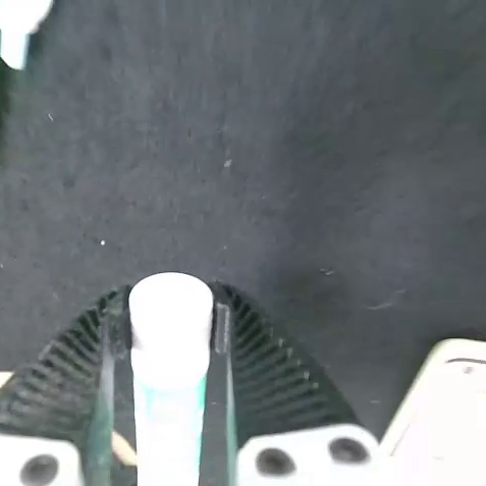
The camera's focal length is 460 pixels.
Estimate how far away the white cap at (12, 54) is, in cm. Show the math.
True span ≈ 1.1 cm
Edge pixels: (11, 68), (15, 32)
Apparent span = √((15 - 11)² + (68 - 32)²) = 36 px
Distance = focal length · true span / apparent span = 460 · 1.1 / 36 = 14.1 cm
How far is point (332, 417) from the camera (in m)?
0.084
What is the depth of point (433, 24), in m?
0.129
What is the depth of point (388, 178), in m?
0.154
